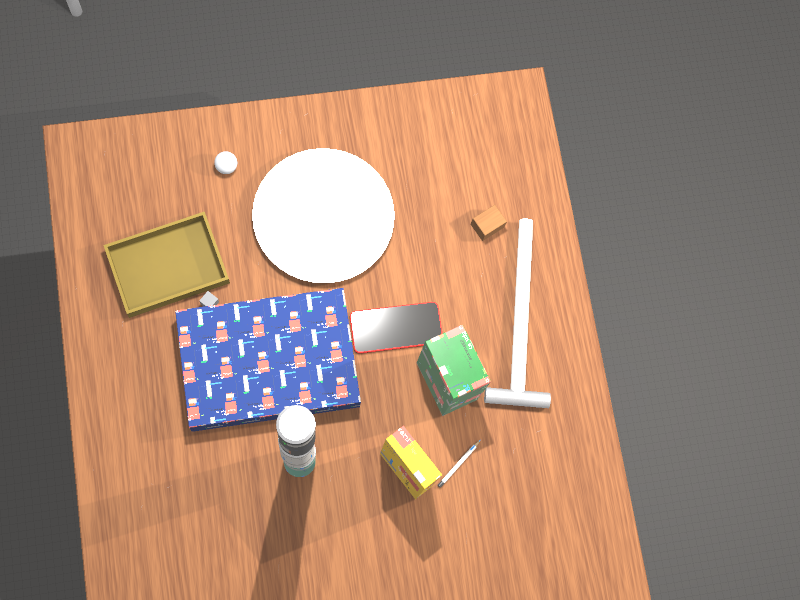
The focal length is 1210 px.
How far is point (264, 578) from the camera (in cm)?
197.2
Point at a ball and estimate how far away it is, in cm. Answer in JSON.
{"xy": [225, 162], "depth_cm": 210.7}
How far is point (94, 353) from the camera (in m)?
2.046
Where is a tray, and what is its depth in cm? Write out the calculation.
Pixel: (166, 264)
Edges: (116, 281), (217, 247)
Span in pixels = √((217 - 116)² + (281 - 247)²) = 107 px
Physical span ≈ 18.1 cm
Distance from the camera = focal length · physical span / span in pixels = 1210 · 18.1 / 107 = 204.7 cm
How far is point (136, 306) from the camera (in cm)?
206.8
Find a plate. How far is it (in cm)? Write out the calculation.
Pixel: (323, 215)
Edges: (275, 167), (372, 264)
Span in pixels = √((372 - 275)² + (264 - 167)²) = 137 px
Physical span ≈ 24.6 cm
Distance from the camera = focal length · physical span / span in pixels = 1210 · 24.6 / 137 = 217.3 cm
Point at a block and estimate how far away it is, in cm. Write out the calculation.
Pixel: (488, 222)
Edges: (475, 231), (501, 214)
Span in pixels = √((501 - 475)² + (231 - 214)²) = 31 px
Physical span ≈ 5.5 cm
Distance from the camera = focal length · physical span / span in pixels = 1210 · 5.5 / 31 = 214.7 cm
